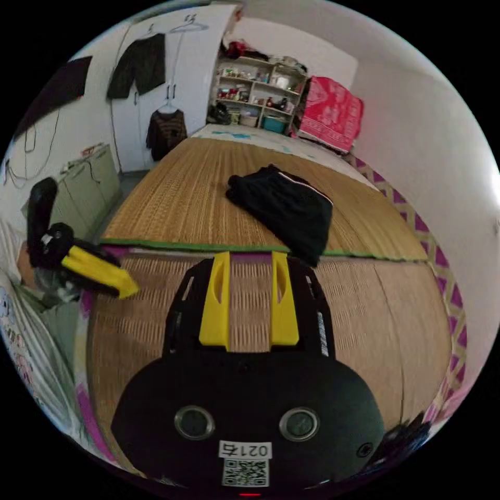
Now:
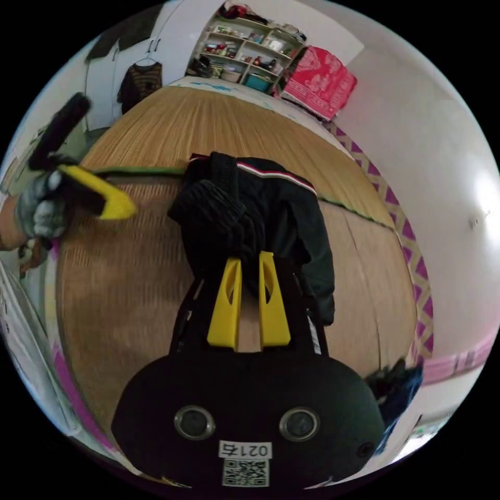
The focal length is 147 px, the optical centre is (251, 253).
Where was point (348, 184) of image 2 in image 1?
[376, 223]
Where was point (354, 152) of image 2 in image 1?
[377, 182]
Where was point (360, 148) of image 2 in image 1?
[381, 176]
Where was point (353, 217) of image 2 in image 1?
[384, 265]
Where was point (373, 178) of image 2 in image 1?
[400, 207]
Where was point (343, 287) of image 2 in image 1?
[367, 354]
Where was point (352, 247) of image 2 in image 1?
[381, 303]
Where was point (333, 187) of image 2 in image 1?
[359, 234]
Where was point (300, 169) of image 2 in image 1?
hidden
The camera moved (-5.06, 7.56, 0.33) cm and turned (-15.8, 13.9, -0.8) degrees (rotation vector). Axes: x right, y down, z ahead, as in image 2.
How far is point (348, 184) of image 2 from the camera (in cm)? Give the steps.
Same point in image 1: (376, 223)
Lens distortion: too large to triangulate
Depth by eye ≈ 76.2 cm
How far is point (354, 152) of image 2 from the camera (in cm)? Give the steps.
Same point in image 1: (377, 182)
Lens distortion: too large to triangulate
Depth by eye ≈ 145.7 cm
